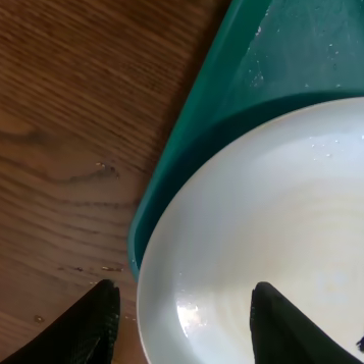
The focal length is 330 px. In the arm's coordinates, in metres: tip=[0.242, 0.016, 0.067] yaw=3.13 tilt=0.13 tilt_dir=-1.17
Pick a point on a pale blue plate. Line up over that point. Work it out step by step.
Pale blue plate: pixel (336, 221)
Spot straight below the gripper: (189, 221)
Error right in the image: about 0.069 m
Error up in the image: about -0.004 m
Image right, in the arm's axes = (cos(yaw), sin(yaw)) = (cos(3.13), sin(3.13)) = (-1.000, 0.012)
Image up, in the arm's axes = (-sin(yaw), cos(yaw)) = (-0.012, -1.000)
Move = error right * image right + error up * image up = 0.069 * (-1.000, 0.012) + (-0.004) * (-0.012, -1.000) = (-0.069, 0.005) m
Goal = tip + move = (0.242, 0.016) + (-0.069, 0.005) = (0.173, 0.021) m
Distance to move = sqrt((-0.069)^2 + 0.005^2) = 0.069 m
Lined up already (within 0.02 m)? 0.069 >= 0.02, so no
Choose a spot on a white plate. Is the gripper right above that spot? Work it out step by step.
White plate: pixel (316, 231)
Spot straight below the gripper: (189, 221)
Error right in the image: about 0.060 m
Error up in the image: about -0.009 m
Image right, in the arm's axes = (cos(yaw), sin(yaw)) = (cos(3.13), sin(3.13)) = (-1.000, 0.012)
Image up, in the arm's axes = (-sin(yaw), cos(yaw)) = (-0.012, -1.000)
Move = error right * image right + error up * image up = 0.060 * (-1.000, 0.012) + (-0.009) * (-0.012, -1.000) = (-0.060, 0.010) m
Goal = tip + move = (0.242, 0.016) + (-0.060, 0.010) = (0.182, 0.026) m
Distance to move = sqrt((-0.060)^2 + 0.010^2) = 0.061 m
Lined up (within 0.02 m)? 0.061 >= 0.02, so no
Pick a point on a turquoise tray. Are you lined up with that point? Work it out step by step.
Turquoise tray: pixel (266, 67)
Spot straight below the gripper: (189, 221)
Error right in the image: about 0.031 m
Error up in the image: about 0.063 m
Image right, in the arm's axes = (cos(yaw), sin(yaw)) = (cos(3.13), sin(3.13)) = (-1.000, 0.012)
Image up, in the arm's axes = (-sin(yaw), cos(yaw)) = (-0.012, -1.000)
Move = error right * image right + error up * image up = 0.031 * (-1.000, 0.012) + 0.063 * (-0.012, -1.000) = (-0.032, -0.063) m
Goal = tip + move = (0.242, 0.016) + (-0.032, -0.063) = (0.210, -0.047) m
Distance to move = sqrt((-0.032)^2 + (-0.063)^2) = 0.071 m
Lined up (within 0.02 m)? 0.071 >= 0.02, so no
